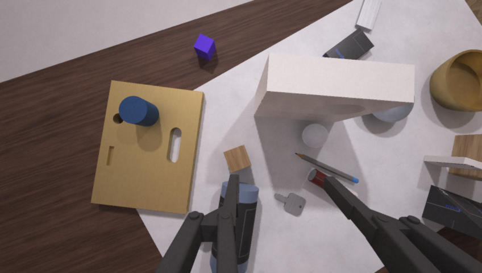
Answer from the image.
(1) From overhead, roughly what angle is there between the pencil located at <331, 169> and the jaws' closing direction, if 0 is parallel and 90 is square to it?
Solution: 23°
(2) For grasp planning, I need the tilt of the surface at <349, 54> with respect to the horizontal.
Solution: 0°
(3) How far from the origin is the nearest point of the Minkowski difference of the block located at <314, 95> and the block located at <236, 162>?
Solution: 48 mm
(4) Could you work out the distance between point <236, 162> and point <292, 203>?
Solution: 112 mm
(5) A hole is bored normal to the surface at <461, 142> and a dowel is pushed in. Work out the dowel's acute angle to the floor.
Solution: 0°
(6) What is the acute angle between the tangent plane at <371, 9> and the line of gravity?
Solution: 90°
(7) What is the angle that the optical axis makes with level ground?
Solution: 87°
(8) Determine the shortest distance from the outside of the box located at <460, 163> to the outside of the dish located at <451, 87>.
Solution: 76 mm
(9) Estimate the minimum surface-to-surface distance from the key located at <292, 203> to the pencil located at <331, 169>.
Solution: 54 mm
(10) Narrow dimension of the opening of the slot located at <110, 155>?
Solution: 7 mm
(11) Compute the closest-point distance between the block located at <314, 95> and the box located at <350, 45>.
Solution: 44 mm
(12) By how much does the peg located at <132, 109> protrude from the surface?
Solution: 35 mm
